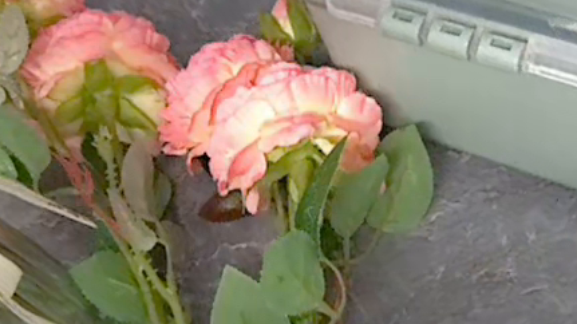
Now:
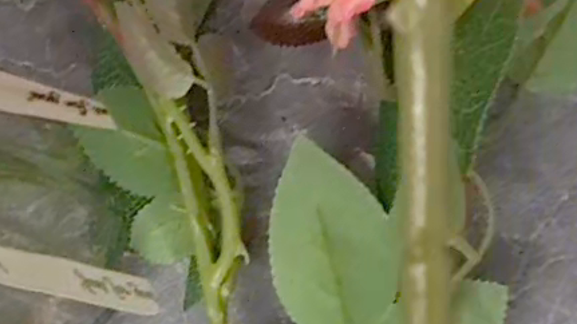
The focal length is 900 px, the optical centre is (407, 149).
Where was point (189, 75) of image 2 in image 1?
[153, 237]
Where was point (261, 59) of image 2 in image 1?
[207, 236]
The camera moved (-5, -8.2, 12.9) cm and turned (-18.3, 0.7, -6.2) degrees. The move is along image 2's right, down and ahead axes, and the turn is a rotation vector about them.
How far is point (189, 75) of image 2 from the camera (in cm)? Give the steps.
Same point in image 1: (153, 237)
Lens distortion: small, but non-square pixels can throw off triangulation
Depth: about 25.4 cm
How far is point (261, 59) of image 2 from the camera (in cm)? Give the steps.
Same point in image 1: (207, 236)
Lens distortion: small, but non-square pixels can throw off triangulation
Depth: about 29.2 cm
